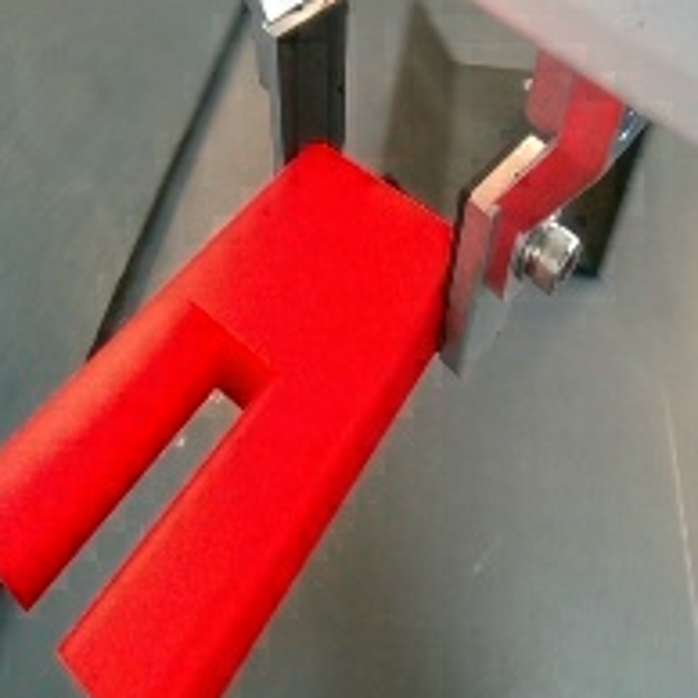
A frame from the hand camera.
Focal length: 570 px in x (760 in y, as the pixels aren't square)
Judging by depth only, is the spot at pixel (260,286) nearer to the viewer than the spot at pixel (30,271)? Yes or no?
yes

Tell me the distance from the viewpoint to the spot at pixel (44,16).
about 277mm

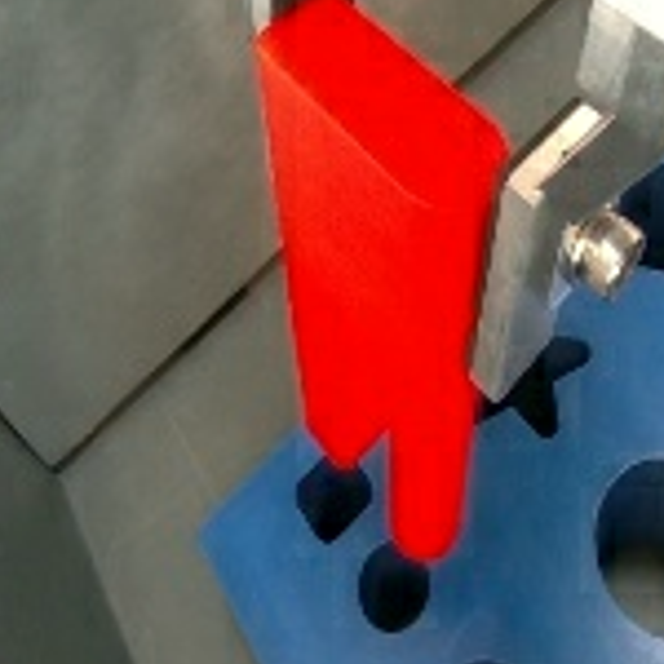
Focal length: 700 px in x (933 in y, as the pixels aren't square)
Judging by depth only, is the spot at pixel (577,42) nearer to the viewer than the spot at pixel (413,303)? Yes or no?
no

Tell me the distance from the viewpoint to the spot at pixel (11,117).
about 319mm

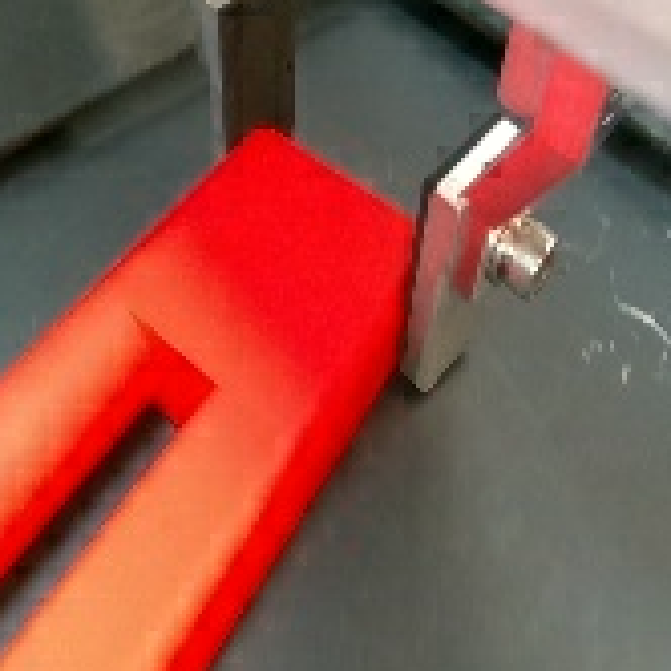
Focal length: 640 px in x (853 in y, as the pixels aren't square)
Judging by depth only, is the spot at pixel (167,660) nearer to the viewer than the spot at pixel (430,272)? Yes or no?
yes

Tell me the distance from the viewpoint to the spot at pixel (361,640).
about 108mm

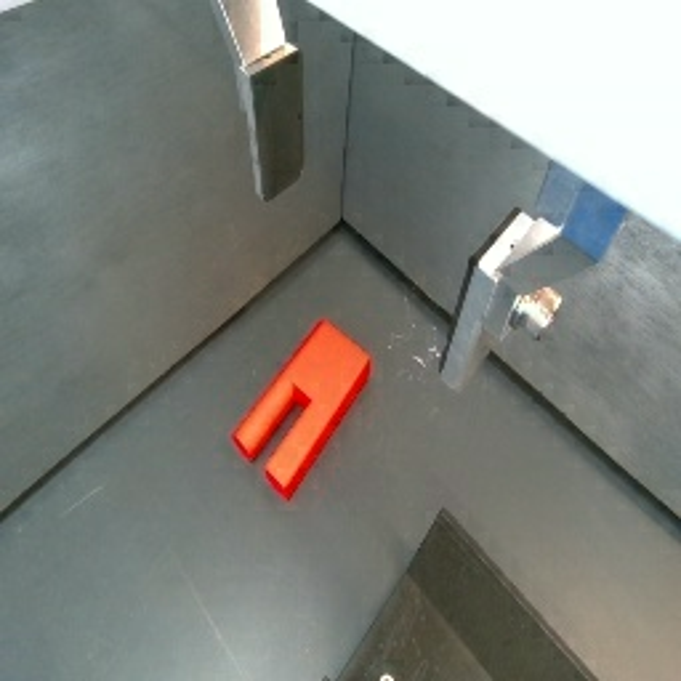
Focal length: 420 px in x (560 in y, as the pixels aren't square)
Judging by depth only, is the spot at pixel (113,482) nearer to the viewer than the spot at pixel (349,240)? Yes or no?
yes

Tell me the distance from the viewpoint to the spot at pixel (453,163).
about 354mm

